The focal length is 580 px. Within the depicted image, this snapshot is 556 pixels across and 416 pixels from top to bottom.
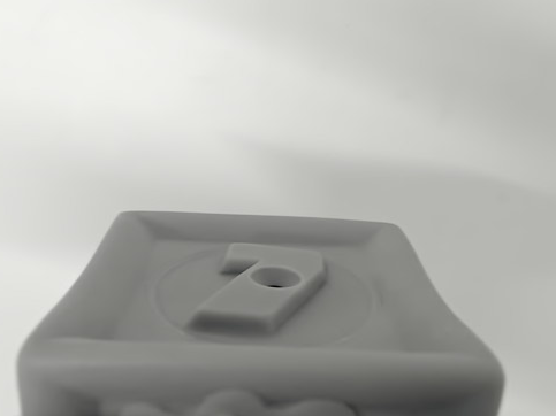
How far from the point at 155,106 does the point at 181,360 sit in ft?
0.418

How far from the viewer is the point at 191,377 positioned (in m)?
0.068

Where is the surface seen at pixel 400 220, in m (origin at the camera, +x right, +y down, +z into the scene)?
(0.040, 0.004, 0.192)

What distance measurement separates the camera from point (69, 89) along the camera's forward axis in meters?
0.181

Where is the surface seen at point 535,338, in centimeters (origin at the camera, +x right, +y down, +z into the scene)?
(8.9, 4.5, 20.2)

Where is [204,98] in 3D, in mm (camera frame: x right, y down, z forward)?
(-23, -34, 182)

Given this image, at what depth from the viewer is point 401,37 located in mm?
178

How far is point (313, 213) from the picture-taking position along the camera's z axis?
0.191 m

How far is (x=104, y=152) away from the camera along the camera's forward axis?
0.186m

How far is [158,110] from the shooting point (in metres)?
0.183

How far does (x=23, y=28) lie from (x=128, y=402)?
0.145 meters

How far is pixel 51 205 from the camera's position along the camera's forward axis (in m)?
0.190

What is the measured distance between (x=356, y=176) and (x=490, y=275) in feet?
0.188

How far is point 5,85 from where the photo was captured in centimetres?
18.1

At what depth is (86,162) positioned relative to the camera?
187mm

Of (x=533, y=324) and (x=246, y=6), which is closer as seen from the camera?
(x=246, y=6)

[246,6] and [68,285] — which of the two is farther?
[68,285]

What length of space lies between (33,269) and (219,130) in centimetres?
7.9

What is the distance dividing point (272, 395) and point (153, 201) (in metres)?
0.130

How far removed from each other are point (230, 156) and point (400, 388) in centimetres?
12.5
